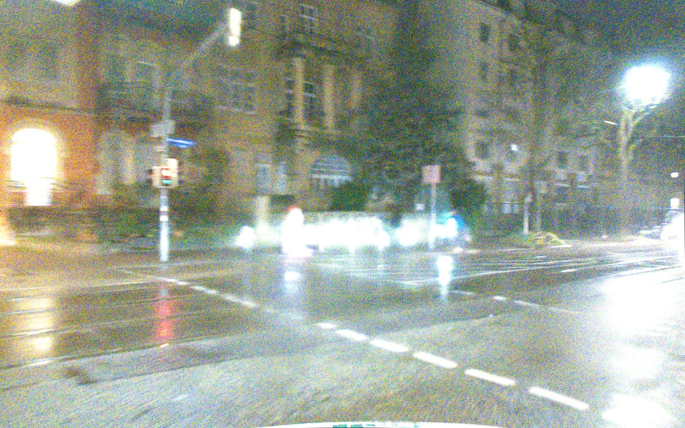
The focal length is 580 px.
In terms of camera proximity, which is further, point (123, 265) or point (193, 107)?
point (193, 107)

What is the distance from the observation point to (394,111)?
2866 centimetres

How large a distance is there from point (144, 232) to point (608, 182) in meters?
48.5

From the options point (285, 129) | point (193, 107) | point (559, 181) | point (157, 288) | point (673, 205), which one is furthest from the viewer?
point (673, 205)

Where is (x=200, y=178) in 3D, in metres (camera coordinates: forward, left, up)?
(27.70, 7.11, 1.47)

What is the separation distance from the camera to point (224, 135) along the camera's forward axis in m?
28.6

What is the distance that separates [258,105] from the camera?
3007cm

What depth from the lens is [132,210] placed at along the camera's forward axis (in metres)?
23.4

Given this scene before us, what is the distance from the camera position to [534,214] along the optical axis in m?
30.4

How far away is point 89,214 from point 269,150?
34.6 feet

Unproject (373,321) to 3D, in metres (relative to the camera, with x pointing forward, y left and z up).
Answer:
(7.87, -0.35, -1.45)

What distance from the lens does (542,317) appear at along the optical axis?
835cm

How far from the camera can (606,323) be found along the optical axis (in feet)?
26.5

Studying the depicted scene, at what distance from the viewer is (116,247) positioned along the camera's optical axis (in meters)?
19.2

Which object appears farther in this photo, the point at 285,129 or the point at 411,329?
the point at 285,129

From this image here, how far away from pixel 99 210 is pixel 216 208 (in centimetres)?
489

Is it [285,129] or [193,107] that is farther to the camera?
[285,129]

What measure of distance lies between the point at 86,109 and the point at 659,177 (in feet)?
204

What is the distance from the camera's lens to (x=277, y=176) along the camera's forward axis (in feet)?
101

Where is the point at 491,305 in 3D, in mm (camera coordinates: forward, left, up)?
(9333, -2314, -1470)

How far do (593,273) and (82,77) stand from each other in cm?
2093

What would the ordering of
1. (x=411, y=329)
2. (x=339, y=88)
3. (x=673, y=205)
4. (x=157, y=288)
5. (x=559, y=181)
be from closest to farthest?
(x=411, y=329) → (x=157, y=288) → (x=339, y=88) → (x=559, y=181) → (x=673, y=205)

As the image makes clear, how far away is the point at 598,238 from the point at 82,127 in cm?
2909
